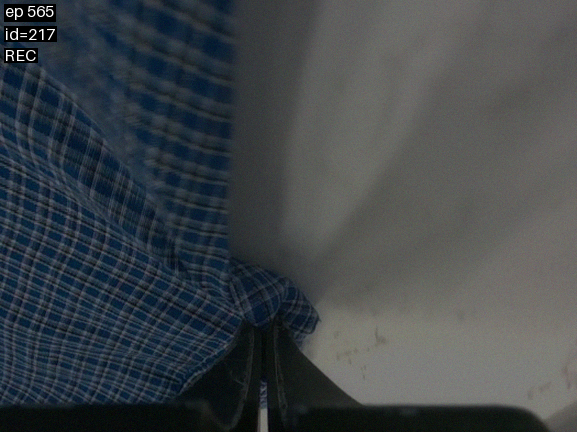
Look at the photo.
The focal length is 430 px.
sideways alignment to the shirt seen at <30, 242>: left: 8.3 cm
